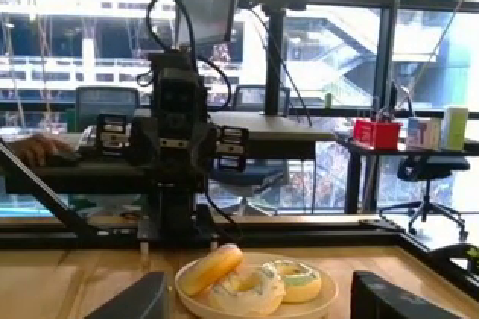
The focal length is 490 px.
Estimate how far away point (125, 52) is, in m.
3.315
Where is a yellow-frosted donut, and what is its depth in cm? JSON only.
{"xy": [221, 260], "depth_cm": 56.0}
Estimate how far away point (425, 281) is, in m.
0.667
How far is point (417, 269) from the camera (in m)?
0.711
